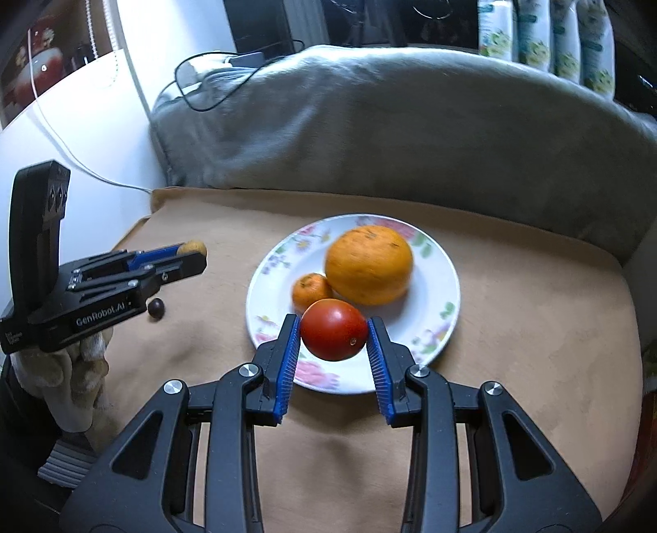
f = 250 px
Input: distance camera pixel (376, 272)
(in cm)
Output: 17.9 cm
Input: distance camera pixel (384, 243)
(in cm)
Output: 18.9 cm
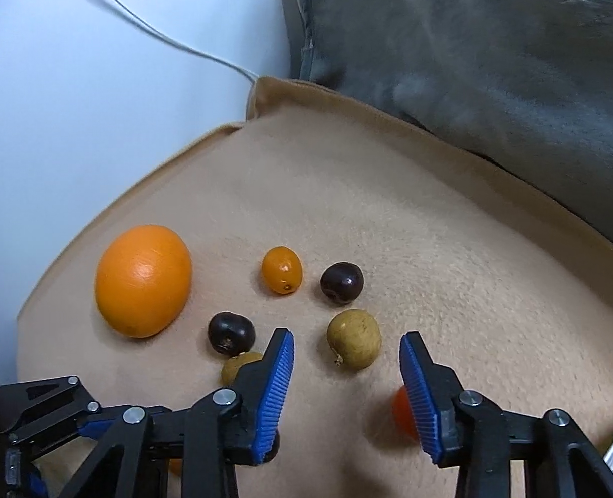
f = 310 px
Input: distance camera pixel (399, 185)
(in cm)
Output: 21.0 cm
Input: distance camera pixel (237, 47)
(in cm)
Output: 26.1 cm
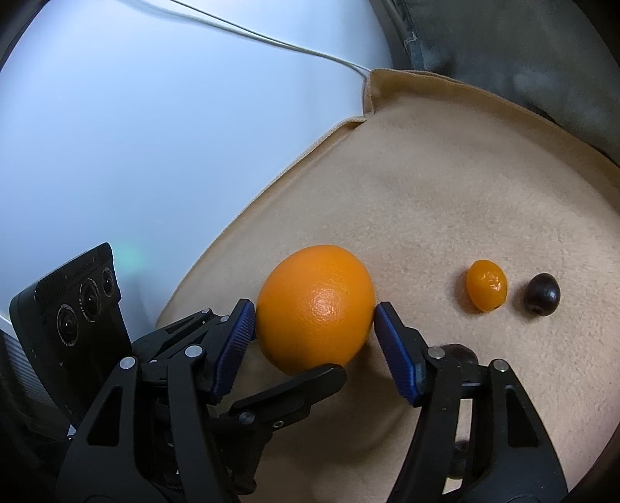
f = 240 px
Input: distance camera pixel (426, 249)
(in cm)
Output: 13.8 cm
Input: distance camera pixel (118, 295)
(in cm)
Output: 11.5 cm
